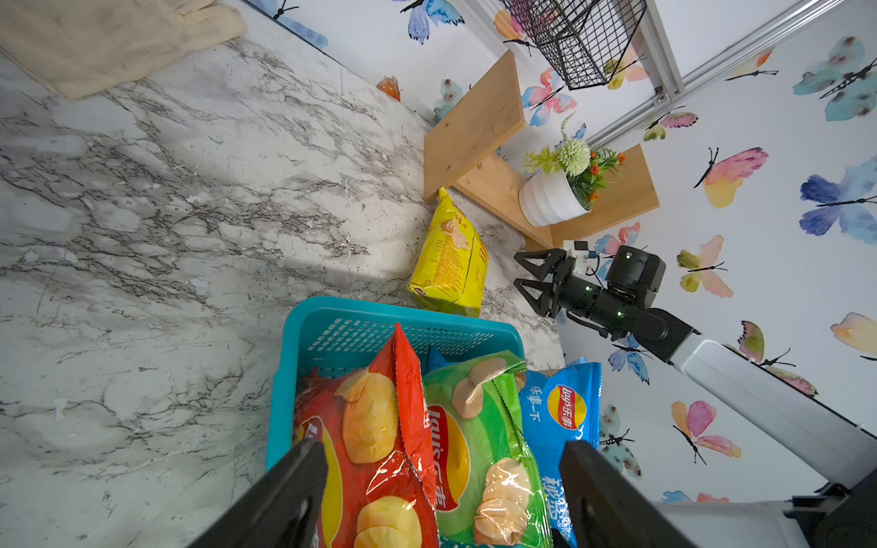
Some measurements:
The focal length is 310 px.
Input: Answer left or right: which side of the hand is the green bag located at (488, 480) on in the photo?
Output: right
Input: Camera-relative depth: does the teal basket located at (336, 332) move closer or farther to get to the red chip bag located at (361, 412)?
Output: closer
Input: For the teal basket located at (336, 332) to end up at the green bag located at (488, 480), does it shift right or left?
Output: right
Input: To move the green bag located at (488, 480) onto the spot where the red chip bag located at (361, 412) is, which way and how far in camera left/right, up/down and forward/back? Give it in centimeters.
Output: left by 8.5 cm, up by 7.2 cm, back by 5.5 cm
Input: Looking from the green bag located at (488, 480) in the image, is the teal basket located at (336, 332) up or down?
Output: up
